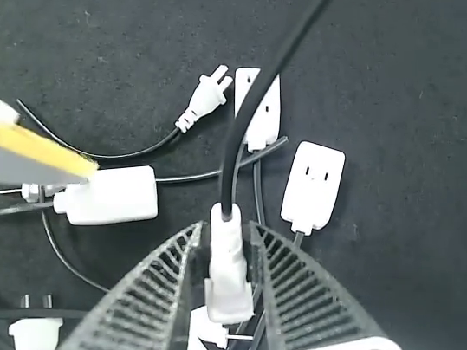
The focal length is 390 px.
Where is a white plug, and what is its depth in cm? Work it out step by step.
Location: (209, 97)
Opposite edges: (193, 124), (226, 66)
Apparent size = √((226 − 193)² + (124 − 66)²) = 67 px
Physical size ≈ 4.5 cm
Distance from the camera = focal length × physical size / apparent size = 390 × 4.5 / 67 = 26.2 cm
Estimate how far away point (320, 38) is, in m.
0.302
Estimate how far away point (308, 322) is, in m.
0.090
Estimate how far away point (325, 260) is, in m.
0.239
